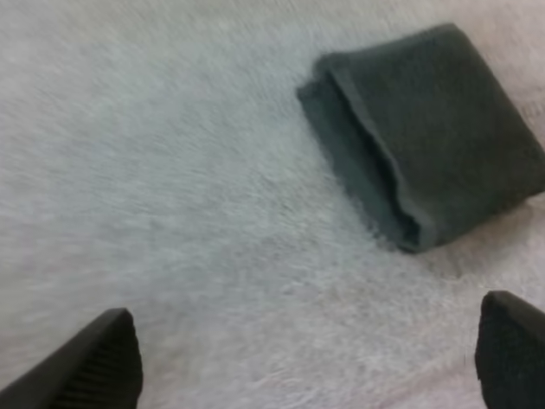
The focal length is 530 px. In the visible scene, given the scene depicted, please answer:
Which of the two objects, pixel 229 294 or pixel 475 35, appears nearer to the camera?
pixel 229 294

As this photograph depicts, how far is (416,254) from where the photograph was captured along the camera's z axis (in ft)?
0.841

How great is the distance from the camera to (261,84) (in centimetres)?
26.7

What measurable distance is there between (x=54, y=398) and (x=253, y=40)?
235 millimetres

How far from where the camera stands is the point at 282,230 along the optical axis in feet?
0.796

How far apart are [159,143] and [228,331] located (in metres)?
0.090

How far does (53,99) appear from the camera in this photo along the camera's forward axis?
0.233 metres

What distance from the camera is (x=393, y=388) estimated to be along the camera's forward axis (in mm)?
229

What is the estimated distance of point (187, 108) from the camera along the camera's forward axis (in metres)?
0.251

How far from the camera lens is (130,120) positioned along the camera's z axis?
241mm

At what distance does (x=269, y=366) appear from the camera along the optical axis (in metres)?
0.217

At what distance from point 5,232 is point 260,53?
147 mm

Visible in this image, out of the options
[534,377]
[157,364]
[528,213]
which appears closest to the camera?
[534,377]

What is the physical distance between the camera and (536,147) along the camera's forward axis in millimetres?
297

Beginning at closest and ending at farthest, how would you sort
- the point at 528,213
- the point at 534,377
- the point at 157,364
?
the point at 534,377
the point at 157,364
the point at 528,213

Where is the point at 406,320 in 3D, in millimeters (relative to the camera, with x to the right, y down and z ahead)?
(62, 54, 242)

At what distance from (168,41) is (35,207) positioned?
10.2cm

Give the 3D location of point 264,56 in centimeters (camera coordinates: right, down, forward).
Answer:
(-0.4, -7.6, 27.3)

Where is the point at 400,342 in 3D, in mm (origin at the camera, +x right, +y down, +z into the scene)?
(58, 63, 238)

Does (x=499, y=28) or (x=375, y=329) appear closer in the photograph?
(x=375, y=329)

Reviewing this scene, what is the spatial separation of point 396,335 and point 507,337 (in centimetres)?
16.6

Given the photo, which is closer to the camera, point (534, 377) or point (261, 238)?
point (534, 377)

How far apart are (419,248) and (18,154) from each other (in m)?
0.184
